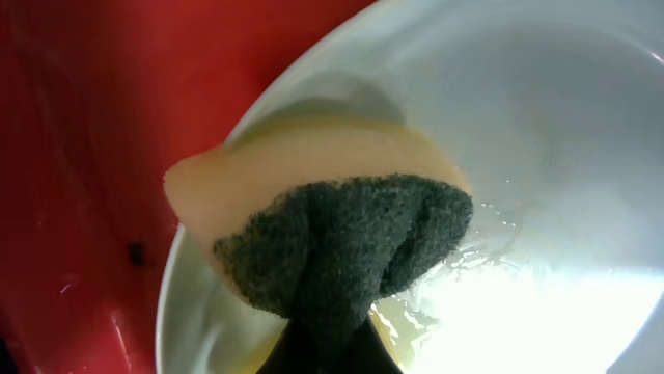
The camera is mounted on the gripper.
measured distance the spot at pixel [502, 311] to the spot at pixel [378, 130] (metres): 0.075
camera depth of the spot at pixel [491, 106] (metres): 0.088
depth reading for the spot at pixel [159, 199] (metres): 0.086
